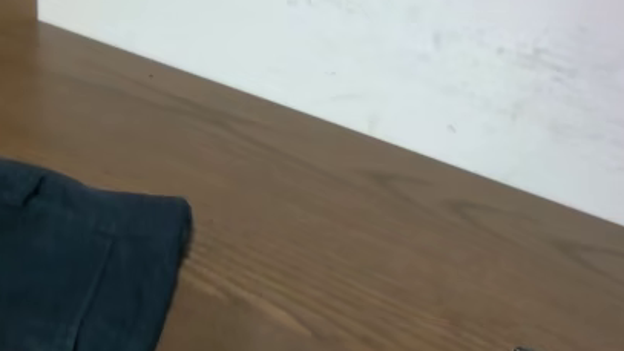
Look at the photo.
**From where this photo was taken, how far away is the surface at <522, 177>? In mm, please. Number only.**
607

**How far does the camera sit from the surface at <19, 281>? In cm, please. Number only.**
27.9

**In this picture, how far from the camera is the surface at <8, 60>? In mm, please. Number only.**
559

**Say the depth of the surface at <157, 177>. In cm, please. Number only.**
43.8

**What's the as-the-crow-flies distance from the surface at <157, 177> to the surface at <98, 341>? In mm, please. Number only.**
201

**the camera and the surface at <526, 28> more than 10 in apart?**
yes

